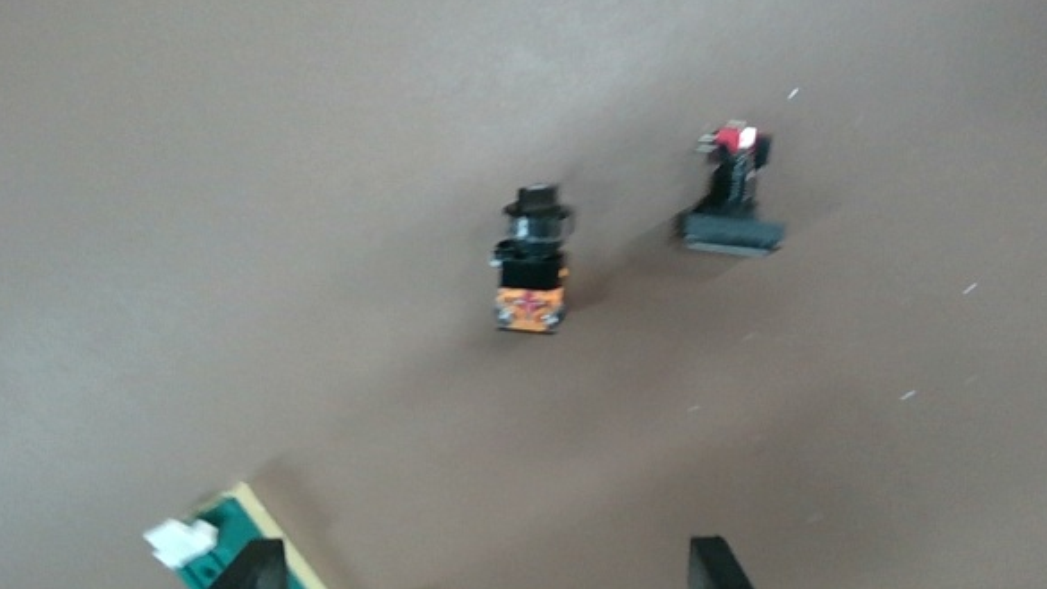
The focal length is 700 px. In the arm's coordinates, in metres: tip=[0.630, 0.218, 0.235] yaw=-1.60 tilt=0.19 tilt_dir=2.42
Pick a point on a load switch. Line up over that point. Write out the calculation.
Load switch: at (242, 520)
Spot straight below the gripper: (555, 313)
Offset right in the image ≈ -0.198 m
Offset up in the image ≈ -0.139 m
Image right, in the arm's axes = (cos(yaw), sin(yaw)) = (cos(-1.60), sin(-1.60)) = (-0.029, -1.000)
Image up, in the arm's axes = (-sin(yaw), cos(yaw)) = (1.000, -0.029)
Move = offset right * image right + offset up * image up = -0.198 * (-0.029, -1.000) + (-0.139) * (1.000, -0.029) = (-0.133, 0.202) m
Goal = tip + move = (0.630, 0.218) + (-0.133, 0.202) = (0.497, 0.420) m
Distance to move = sqrt((-0.133)^2 + 0.202^2) = 0.242 m
Lined up before the move (within 0.02 m)? 0.242 >= 0.02, so no
